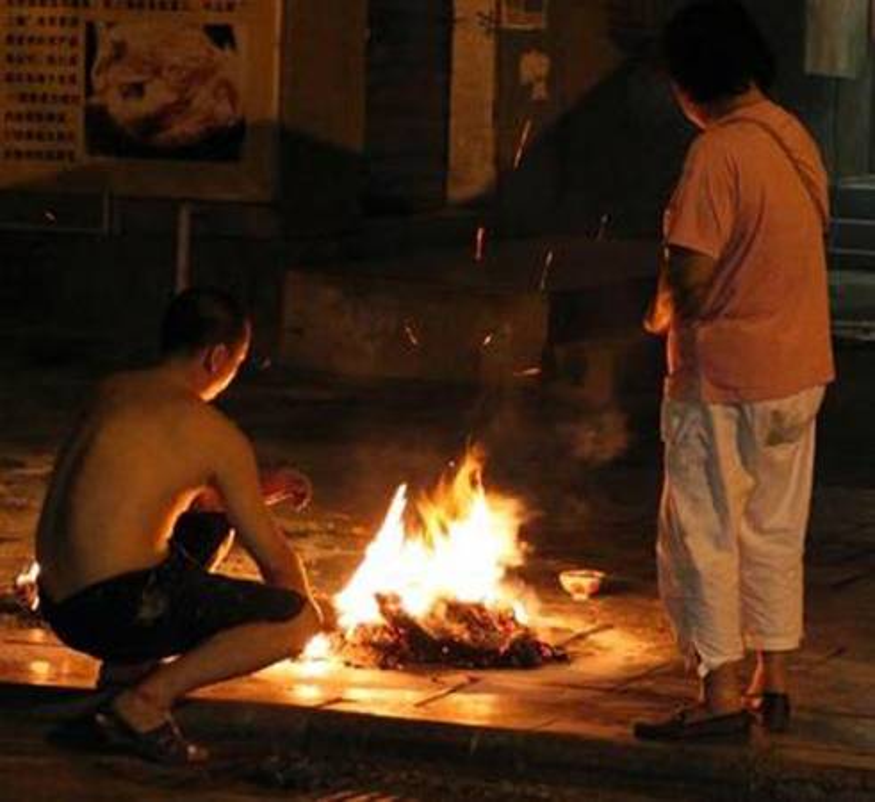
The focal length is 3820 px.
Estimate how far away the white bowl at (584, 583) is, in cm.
1393.6
